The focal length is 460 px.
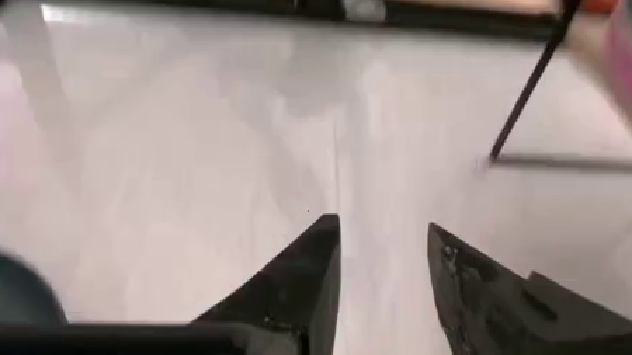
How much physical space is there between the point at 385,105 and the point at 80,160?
0.273 meters

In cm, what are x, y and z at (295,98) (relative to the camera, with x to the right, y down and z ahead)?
(-1.9, -7.7, 43.9)

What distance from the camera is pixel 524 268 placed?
336mm

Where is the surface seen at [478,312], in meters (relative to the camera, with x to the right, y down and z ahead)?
(0.027, 0.022, 0.075)

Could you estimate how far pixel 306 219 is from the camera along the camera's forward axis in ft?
1.138

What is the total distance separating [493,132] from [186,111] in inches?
11.50

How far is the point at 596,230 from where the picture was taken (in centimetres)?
36.6

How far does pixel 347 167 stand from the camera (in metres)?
0.386

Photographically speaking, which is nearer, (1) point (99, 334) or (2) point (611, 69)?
(1) point (99, 334)

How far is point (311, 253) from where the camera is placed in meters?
0.084

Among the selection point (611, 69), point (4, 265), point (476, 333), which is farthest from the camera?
point (4, 265)

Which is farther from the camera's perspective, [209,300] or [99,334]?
[209,300]

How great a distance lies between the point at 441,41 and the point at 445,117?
14.2cm

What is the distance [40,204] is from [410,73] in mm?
362

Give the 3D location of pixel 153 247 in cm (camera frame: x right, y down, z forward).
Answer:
(-11.1, 4.8, 31.9)

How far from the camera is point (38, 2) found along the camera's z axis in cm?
50.3

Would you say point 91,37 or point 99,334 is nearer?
point 99,334

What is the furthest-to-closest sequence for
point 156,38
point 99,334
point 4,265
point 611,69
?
1. point 156,38
2. point 4,265
3. point 611,69
4. point 99,334

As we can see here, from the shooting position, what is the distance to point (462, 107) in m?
0.455

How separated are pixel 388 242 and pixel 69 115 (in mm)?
289

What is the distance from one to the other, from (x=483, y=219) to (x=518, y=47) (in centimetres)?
29.3

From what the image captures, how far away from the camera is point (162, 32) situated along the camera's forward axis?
1.606 feet

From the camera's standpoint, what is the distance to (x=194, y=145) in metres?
0.386
